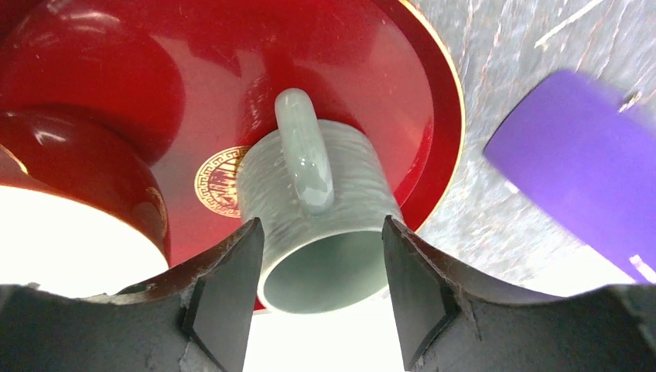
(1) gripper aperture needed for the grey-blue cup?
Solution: 8.7 centimeters
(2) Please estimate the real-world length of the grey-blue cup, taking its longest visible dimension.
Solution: 14.0 centimeters
